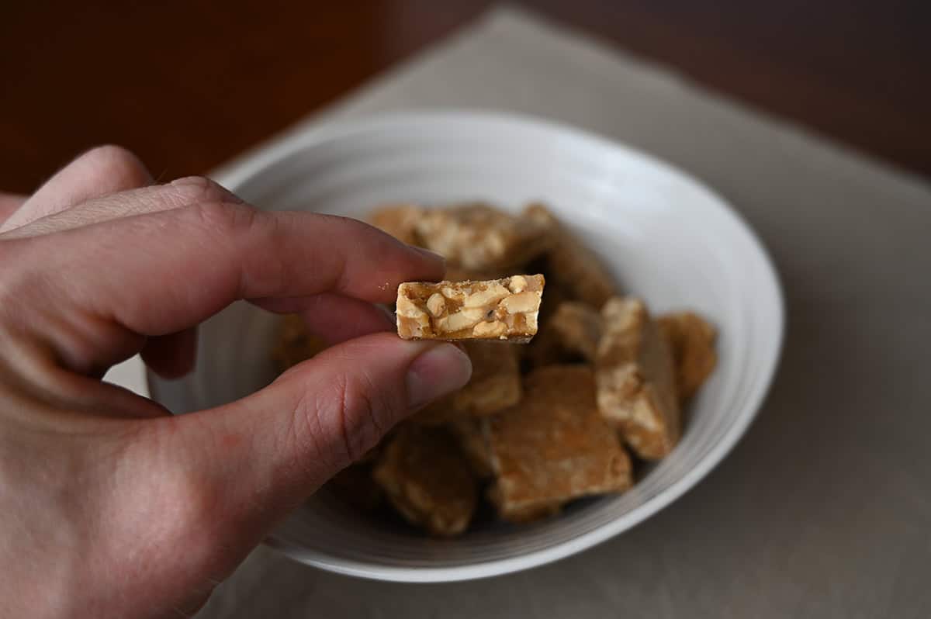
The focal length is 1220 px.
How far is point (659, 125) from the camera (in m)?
0.458
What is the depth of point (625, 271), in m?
0.374
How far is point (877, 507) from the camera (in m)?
0.332
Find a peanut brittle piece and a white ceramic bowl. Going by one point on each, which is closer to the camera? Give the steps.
Peanut brittle piece: pixel (638, 378), depth ~ 31.3 cm
White ceramic bowl: pixel (605, 214), depth ~ 37.8 cm
Comparison: 31.3 < 37.8
Closer to the camera: peanut brittle piece
